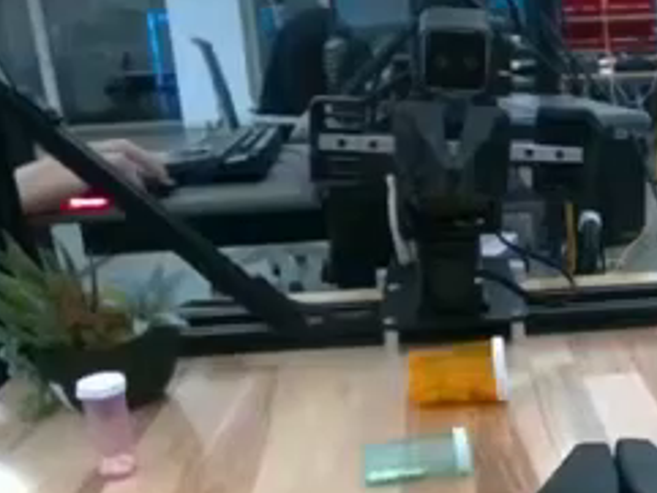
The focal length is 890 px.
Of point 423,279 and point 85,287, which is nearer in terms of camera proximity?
point 85,287

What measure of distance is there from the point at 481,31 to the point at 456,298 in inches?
9.62

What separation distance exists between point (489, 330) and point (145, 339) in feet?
0.881

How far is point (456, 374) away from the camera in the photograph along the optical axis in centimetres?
60.9

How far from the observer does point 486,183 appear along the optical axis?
0.550 meters

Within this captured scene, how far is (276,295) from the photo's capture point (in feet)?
2.540

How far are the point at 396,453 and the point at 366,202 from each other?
61.3 cm

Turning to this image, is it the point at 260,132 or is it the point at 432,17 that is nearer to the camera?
the point at 432,17

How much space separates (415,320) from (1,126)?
1.165ft

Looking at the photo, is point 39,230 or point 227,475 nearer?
point 227,475

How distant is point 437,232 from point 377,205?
39.5 cm

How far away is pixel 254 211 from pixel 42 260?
1.599 feet

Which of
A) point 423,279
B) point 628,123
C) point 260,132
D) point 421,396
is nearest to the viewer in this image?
point 628,123

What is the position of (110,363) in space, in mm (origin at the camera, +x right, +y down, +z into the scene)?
(-145, 82, 649)

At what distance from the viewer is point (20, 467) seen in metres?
0.600

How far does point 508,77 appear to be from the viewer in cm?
61.4

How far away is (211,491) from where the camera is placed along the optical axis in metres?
0.531

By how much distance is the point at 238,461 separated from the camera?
56.7 cm

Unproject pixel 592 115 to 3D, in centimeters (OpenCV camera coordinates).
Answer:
(17.2, -8.7, 56.6)

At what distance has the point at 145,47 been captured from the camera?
458.1 cm

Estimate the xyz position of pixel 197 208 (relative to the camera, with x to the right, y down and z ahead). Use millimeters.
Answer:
(-157, -45, 1187)

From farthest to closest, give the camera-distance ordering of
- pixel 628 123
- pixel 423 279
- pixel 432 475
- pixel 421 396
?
pixel 423 279 → pixel 421 396 → pixel 628 123 → pixel 432 475

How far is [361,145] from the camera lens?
23.35 inches
